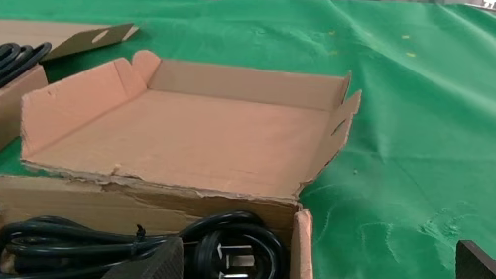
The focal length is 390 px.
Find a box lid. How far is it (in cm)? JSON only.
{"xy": [202, 127], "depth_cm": 37.3}
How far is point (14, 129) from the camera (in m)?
0.376
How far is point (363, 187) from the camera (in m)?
0.331
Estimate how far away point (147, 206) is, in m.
0.284
